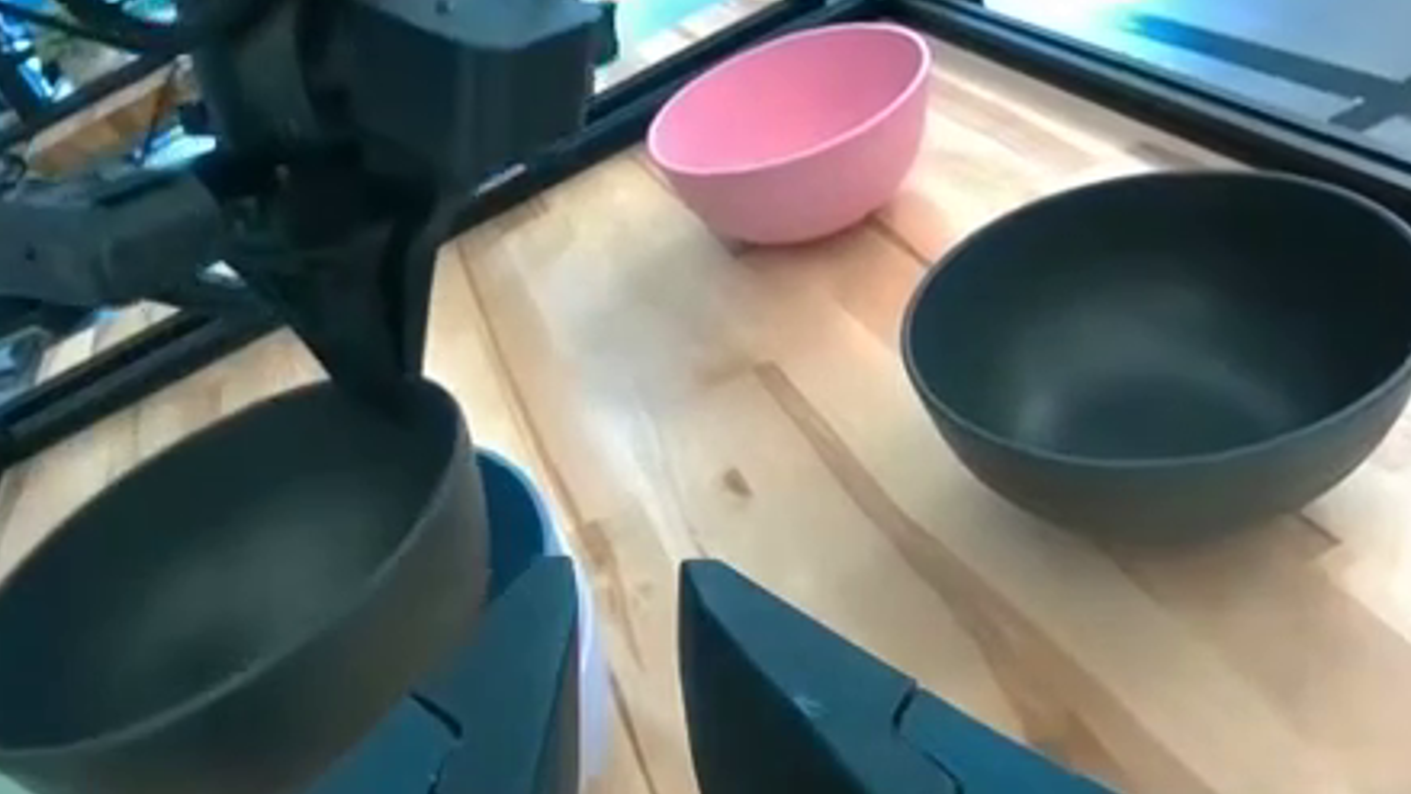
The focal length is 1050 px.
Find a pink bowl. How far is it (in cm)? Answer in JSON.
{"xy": [808, 184], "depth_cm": 51.2}
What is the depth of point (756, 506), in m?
0.44
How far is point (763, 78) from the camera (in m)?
0.61
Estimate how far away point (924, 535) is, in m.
0.39
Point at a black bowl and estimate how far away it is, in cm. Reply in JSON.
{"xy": [1174, 329], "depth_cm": 38.3}
